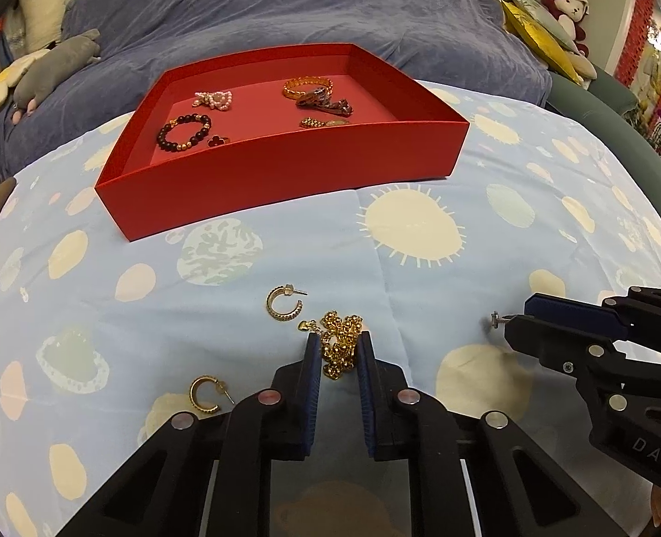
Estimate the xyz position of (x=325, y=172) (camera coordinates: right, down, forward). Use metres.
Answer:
(-0.003, -0.059, 0.168)

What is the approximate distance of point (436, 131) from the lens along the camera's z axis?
15.9cm

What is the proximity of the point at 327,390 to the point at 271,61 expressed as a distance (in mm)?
354

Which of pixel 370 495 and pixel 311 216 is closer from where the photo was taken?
pixel 370 495

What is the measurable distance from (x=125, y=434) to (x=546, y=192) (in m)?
0.36

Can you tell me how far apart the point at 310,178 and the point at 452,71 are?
84.4 cm

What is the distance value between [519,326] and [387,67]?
0.849 feet

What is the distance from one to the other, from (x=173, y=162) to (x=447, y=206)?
0.17 metres

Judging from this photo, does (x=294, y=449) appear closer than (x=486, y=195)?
Yes

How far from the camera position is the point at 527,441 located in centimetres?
5.1

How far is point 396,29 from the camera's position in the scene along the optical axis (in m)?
0.64

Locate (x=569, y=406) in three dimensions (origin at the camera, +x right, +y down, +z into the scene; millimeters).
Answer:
(134, 78, 104)

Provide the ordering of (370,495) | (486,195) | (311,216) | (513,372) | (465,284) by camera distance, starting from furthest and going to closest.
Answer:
1. (486,195)
2. (311,216)
3. (465,284)
4. (513,372)
5. (370,495)

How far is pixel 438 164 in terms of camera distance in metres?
0.19

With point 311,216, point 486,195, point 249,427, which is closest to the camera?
point 249,427

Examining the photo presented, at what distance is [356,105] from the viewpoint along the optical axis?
26.1cm

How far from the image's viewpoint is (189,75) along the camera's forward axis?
0.839 ft

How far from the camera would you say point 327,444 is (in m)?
0.10

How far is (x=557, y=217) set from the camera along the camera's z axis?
19.1 centimetres

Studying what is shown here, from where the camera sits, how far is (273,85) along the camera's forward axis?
29.1 cm

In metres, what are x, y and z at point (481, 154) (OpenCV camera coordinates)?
(0.143, -0.109, 0.230)

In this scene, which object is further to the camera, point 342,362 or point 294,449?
point 342,362

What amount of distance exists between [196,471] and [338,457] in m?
0.06
